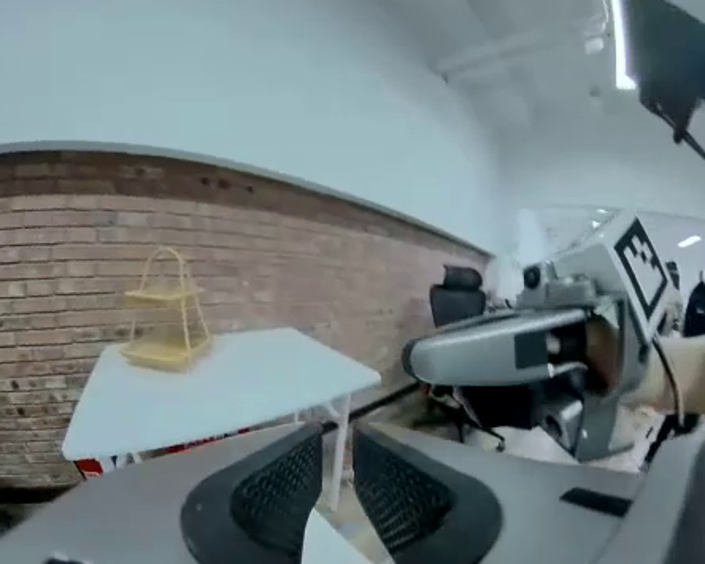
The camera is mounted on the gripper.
Compute the norm of the vector from point [246, 274] to point [142, 232]. In metres, please.
0.45
Compute the norm of the vector from point [483, 224] to point [494, 127]. In metres, please.
1.35
Compute the norm of the vector from point [419, 323] to point [486, 129]. In metres, please.
2.31
